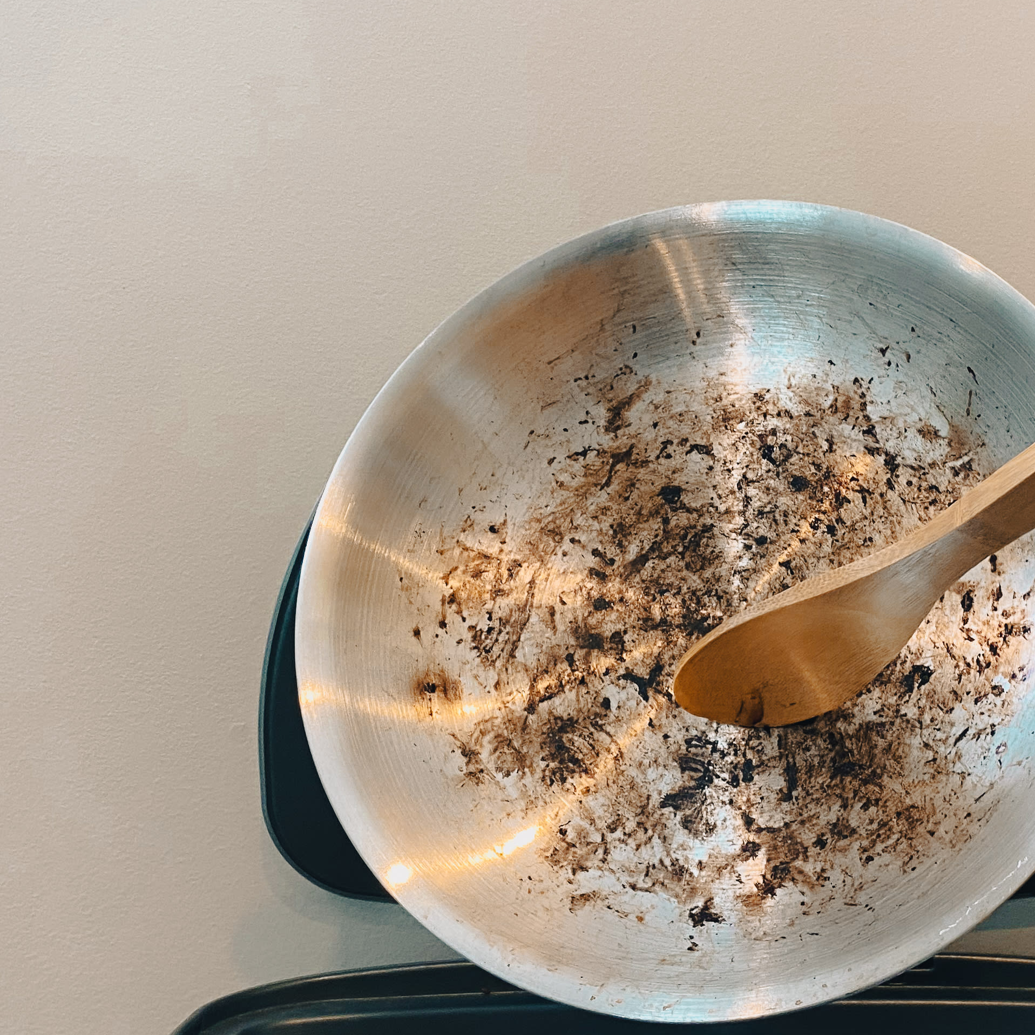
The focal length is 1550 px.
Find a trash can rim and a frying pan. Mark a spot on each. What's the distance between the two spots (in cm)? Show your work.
Trash can rim: pixel (913, 990), depth ≈ 54.9 cm
Frying pan: pixel (661, 535), depth ≈ 54.1 cm
Difference in the image plane ≈ 18.4 cm
Depth difference = 54.9 − 54.1 = 0.8 cm
Distance = √(difference in the image plane² + depth difference²) = √(18.4² + 0.8²) = 18.4 cm
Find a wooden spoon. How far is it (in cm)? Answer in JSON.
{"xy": [922, 563], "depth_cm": 46.0}
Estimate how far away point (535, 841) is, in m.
0.508
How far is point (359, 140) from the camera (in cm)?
61.3
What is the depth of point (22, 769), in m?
0.606
